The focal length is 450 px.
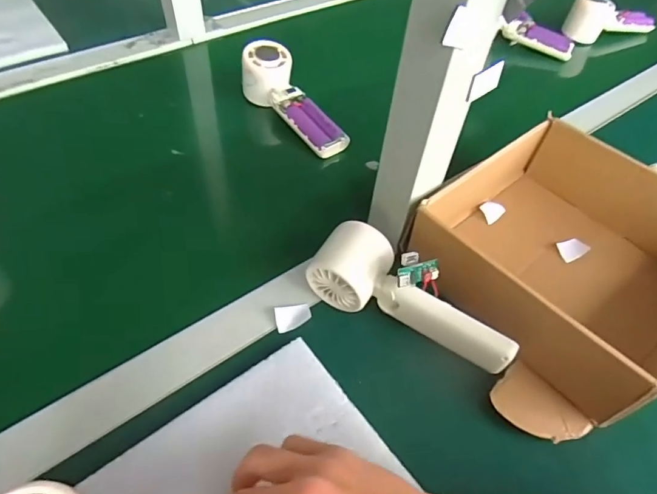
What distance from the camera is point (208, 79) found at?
0.70 meters

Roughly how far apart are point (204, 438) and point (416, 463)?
0.486ft

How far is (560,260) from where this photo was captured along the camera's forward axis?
42.1cm

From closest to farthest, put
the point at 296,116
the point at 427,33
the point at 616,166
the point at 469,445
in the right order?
1. the point at 427,33
2. the point at 469,445
3. the point at 616,166
4. the point at 296,116

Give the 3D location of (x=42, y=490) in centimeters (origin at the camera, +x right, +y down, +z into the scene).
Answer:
(-14.4, 12.2, 22.6)

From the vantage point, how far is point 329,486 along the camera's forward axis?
0.21m

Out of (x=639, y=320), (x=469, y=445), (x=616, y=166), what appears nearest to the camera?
(x=469, y=445)

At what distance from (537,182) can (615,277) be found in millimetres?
125

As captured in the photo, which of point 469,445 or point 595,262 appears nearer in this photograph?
point 469,445

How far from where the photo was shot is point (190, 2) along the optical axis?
0.60 m

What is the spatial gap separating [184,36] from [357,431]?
0.57 meters

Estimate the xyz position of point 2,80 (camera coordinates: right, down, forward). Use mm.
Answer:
(-389, -198, 537)

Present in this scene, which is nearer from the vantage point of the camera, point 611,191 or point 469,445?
point 469,445

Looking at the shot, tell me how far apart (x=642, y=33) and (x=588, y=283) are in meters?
0.56

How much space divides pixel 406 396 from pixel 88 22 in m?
0.65

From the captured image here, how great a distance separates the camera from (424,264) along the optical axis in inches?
13.20

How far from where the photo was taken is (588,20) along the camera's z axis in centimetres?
69.3

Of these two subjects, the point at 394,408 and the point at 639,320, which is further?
the point at 639,320

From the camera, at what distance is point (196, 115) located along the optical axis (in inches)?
28.58

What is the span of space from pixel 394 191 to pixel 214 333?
7.36 inches

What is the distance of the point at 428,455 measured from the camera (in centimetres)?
32.0

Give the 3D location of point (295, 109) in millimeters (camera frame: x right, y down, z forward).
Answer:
(-38, -156, 511)

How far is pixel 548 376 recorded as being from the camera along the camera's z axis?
33.9 cm
